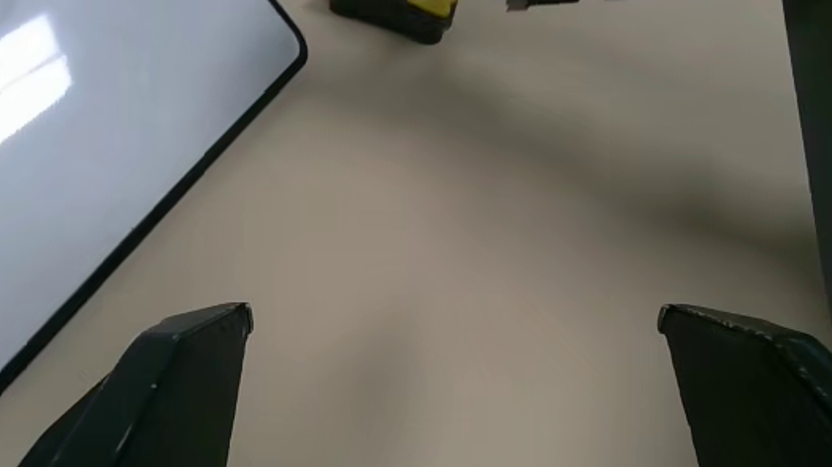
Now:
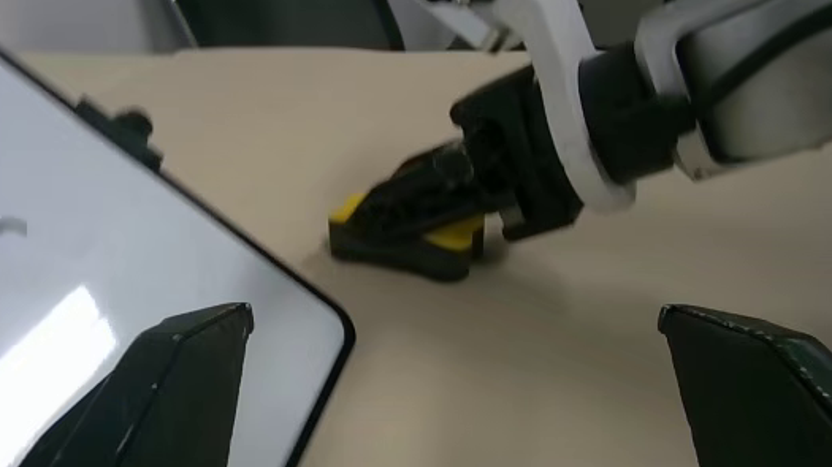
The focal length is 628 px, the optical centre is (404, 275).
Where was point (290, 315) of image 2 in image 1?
[275, 38]
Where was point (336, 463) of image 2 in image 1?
[289, 150]
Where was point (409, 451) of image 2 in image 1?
[342, 155]
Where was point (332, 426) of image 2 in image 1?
[290, 127]
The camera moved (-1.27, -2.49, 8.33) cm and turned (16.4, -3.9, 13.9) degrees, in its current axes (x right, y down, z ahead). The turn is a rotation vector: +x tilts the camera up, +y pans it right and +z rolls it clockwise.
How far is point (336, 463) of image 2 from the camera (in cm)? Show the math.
Same point in image 1: (289, 150)
Lens distortion: small
Without the rotation = (289, 150) rotated by (-16.4, 3.9, -13.9) degrees = (329, 356)
Shift in y = 356 - 463 = -107 px
Pixels from centre = 356 - 275 = 81 px
Depth = (focal length * move down - pixels from centre * move ahead) / shift = (628 * (-2.49) - 81 * 8.33) / (-107) = (-1563.72 - 674.73) / (-107) = -2238.45 / (-107) = 20.9 cm
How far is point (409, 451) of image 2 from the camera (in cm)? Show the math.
Same point in image 1: (342, 155)
Lens distortion: small
Without the rotation = (342, 155) rotated by (-16.4, 3.9, -13.9) degrees = (380, 348)
Shift in y = 348 - 451 = -103 px
Pixels from centre = 348 - 275 = 73 px
Depth = (focal length * move down - pixels from centre * move ahead) / shift = (628 * (-2.49) - 73 * 8.33) / (-103) = (-1563.72 - 608.09) / (-103) = -2171.81 / (-103) = 21.1 cm
